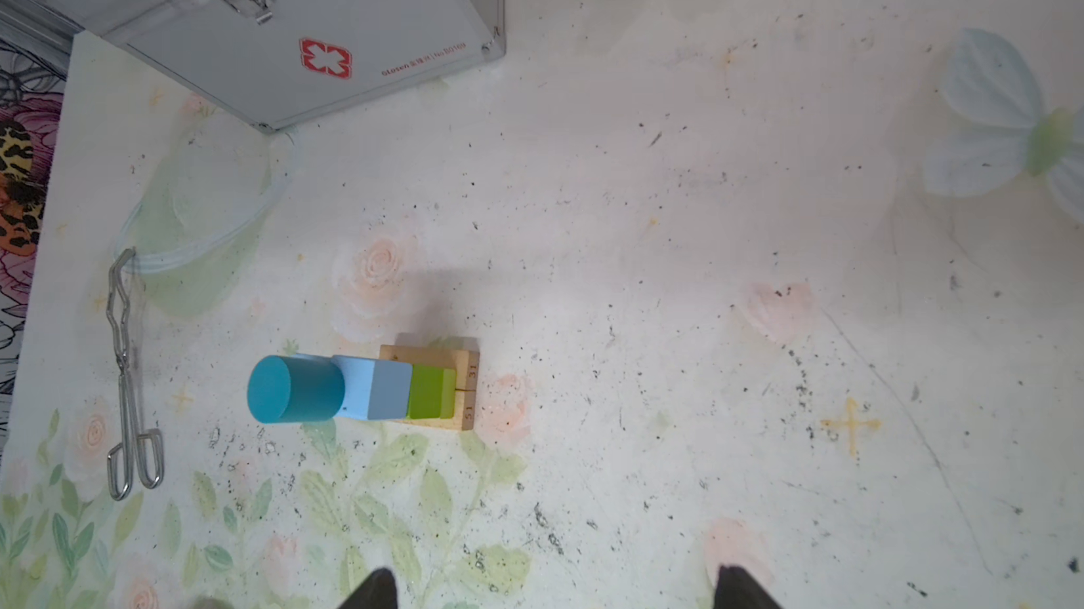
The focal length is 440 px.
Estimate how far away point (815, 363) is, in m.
0.23
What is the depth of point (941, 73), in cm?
22.9
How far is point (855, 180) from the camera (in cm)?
23.7
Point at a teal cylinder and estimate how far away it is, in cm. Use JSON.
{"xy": [295, 391], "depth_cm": 20.4}
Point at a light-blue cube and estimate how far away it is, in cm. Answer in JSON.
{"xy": [378, 379], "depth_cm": 22.8}
